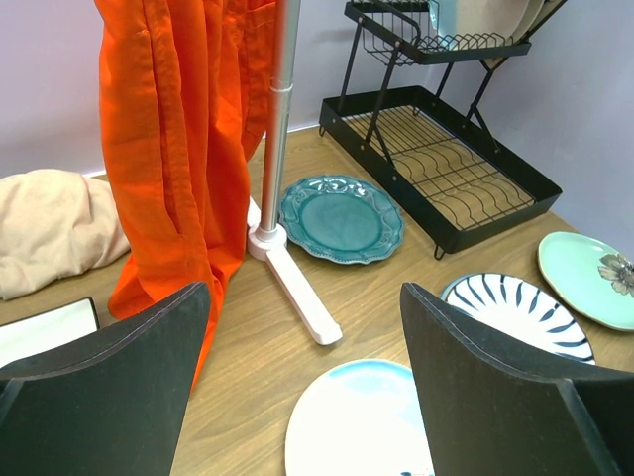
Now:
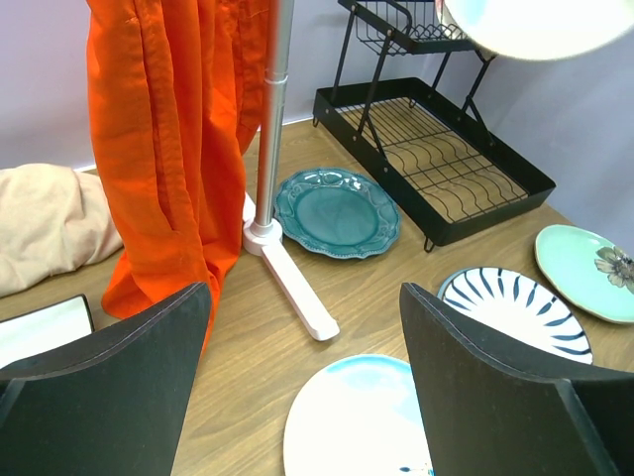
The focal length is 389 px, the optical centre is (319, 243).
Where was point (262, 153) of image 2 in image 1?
[267, 159]
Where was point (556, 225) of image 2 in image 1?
[559, 232]
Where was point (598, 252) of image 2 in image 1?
[602, 259]
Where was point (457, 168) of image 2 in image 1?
[463, 175]
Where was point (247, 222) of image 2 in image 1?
[252, 227]
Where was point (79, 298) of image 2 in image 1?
[86, 301]
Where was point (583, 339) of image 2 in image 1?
[586, 346]
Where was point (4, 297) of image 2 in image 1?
[13, 299]
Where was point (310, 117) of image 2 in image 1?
[316, 125]
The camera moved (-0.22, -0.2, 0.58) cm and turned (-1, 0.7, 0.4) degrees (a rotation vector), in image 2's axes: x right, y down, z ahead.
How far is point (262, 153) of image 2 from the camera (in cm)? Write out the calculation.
Same point in image 1: (267, 159)
Lens distortion: small
With the camera's turn undone = (267, 159) rotated by (1, -0.7, -0.4) degrees = (261, 152)
Shift in x = 261 - 262 = -1 px, too small to triangulate
Estimated depth ≈ 44.9 cm
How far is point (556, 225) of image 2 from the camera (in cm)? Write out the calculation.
Same point in image 1: (559, 232)
Lens distortion: small
With the camera's turn undone = (559, 232) rotated by (1, -0.7, -0.4) degrees = (553, 224)
Shift in x = 553 - 556 = -3 px, too small to triangulate
Estimated depth ≈ 69.0 cm
